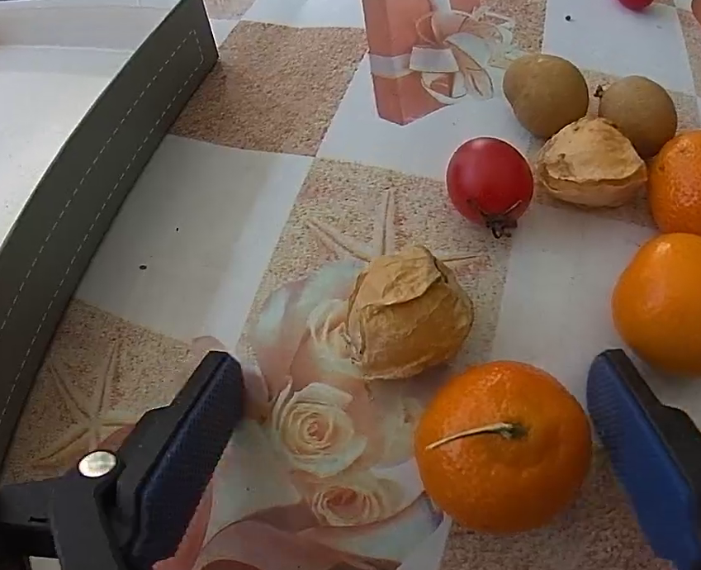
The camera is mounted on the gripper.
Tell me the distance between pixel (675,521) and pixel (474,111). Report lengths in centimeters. 13.3
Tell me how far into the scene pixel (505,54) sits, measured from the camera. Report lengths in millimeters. 166
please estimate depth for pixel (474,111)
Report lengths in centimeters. 15.5
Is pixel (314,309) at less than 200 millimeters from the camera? Yes.
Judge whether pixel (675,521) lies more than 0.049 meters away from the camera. Yes.
